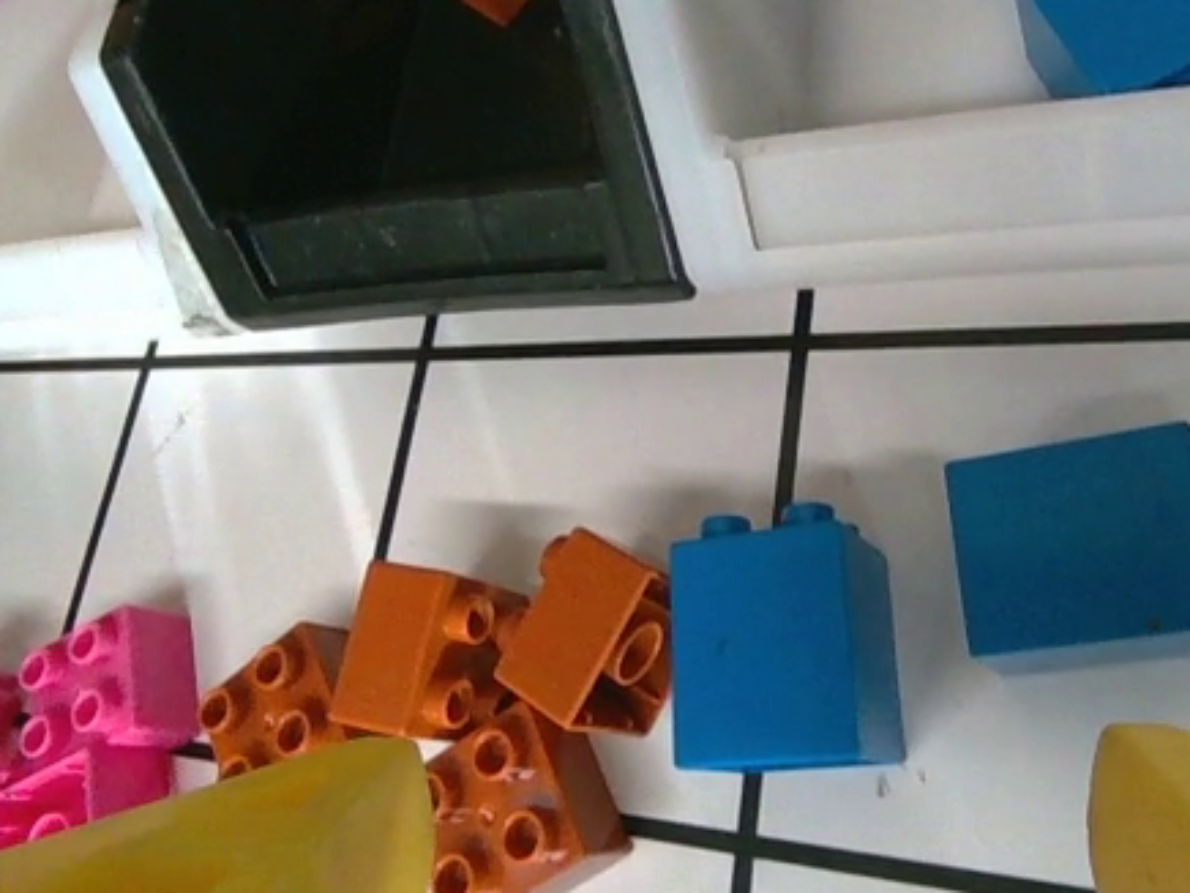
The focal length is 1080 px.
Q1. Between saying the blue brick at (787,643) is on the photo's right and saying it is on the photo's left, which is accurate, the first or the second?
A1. The first

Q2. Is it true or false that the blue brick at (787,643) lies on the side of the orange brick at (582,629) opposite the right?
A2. False

